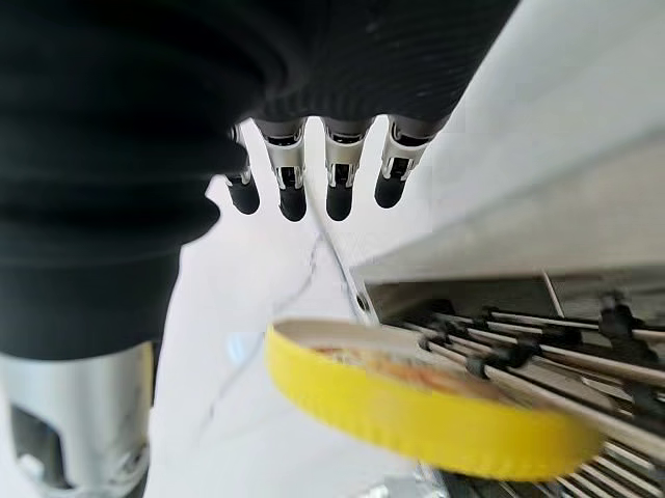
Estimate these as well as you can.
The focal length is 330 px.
[request] Work out whether pixel [606, 81] or pixel [547, 208] is the more distant one.
[reply] Pixel [547, 208]
[request] does pixel [315, 99] exceed 20 cm in distance from the camera
(Y/N)
[reply] N
[request] how much further is pixel [189, 353] than pixel [296, 176] from the cam
[reply] Approx. 36.8 cm
